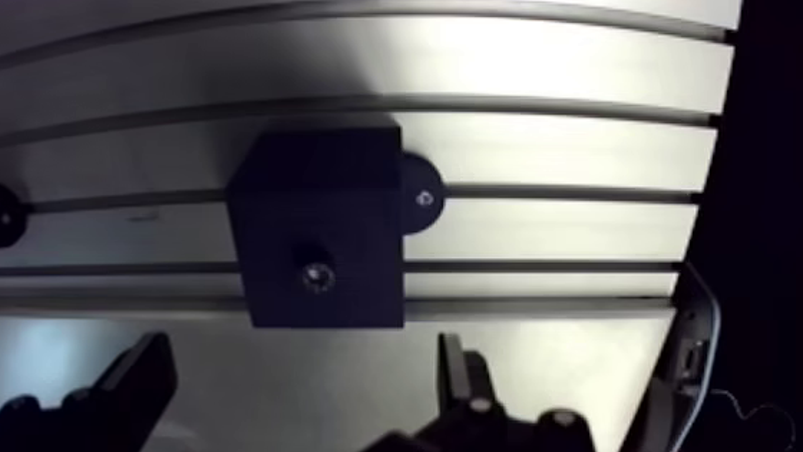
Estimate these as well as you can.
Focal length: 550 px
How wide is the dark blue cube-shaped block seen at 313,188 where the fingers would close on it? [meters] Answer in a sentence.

To grasp the dark blue cube-shaped block seen at 313,188, the gripper must open about 0.07 m.

